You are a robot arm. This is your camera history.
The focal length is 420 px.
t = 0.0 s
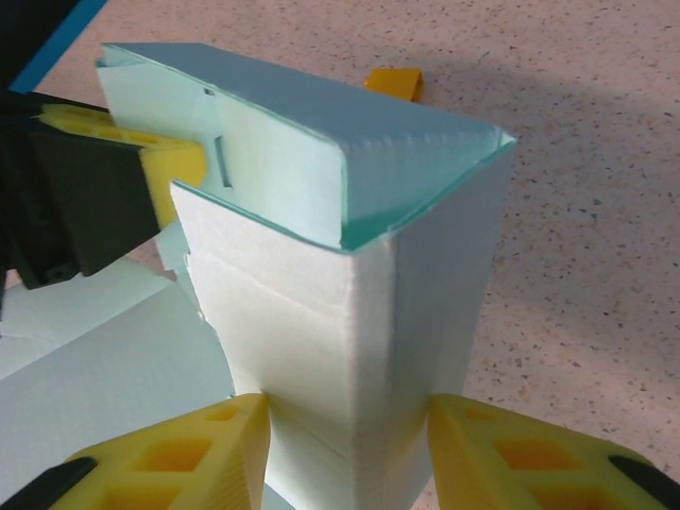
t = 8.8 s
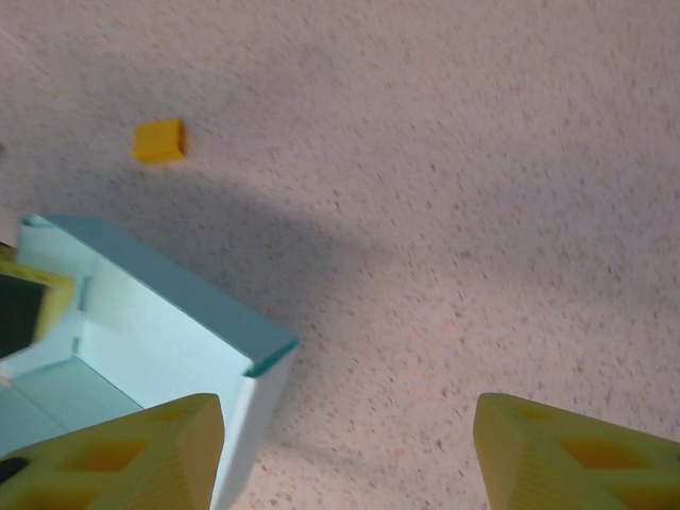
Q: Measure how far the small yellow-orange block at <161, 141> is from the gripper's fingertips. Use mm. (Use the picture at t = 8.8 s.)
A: 321 millimeters
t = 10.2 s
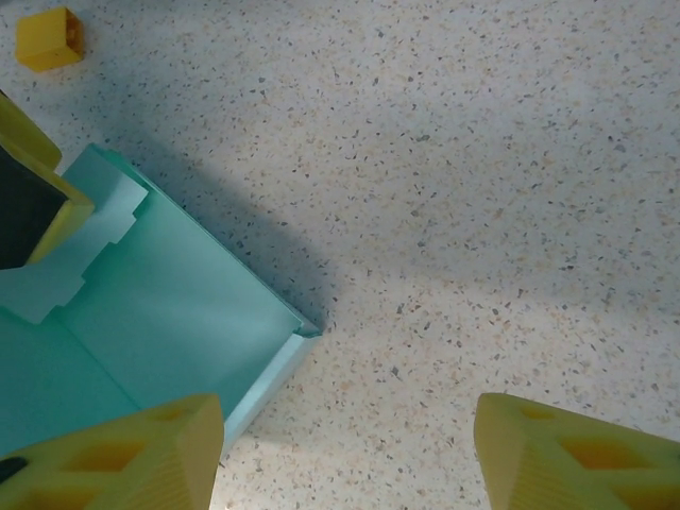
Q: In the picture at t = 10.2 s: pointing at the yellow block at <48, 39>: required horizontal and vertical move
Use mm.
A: left: 200 millimeters and up: 83 millimeters
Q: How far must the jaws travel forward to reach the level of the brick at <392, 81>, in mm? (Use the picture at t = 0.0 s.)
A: 264 millimeters
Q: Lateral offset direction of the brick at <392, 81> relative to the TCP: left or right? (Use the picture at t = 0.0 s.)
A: right
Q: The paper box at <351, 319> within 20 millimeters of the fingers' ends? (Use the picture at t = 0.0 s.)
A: no
